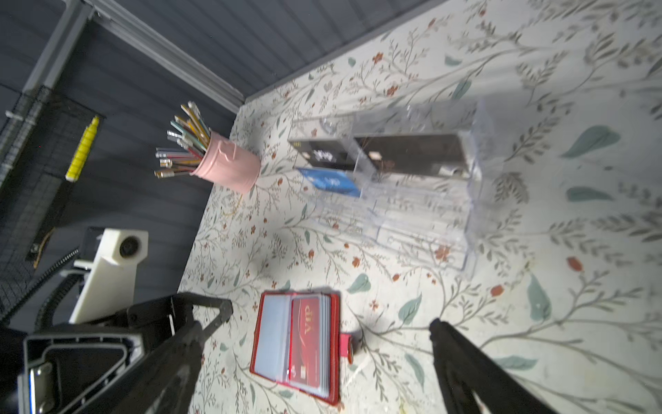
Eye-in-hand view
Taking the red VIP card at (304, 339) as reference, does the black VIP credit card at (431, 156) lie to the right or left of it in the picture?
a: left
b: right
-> b
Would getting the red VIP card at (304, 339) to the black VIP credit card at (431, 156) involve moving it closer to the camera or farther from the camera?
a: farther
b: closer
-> b
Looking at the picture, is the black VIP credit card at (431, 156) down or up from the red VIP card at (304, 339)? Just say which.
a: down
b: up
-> b
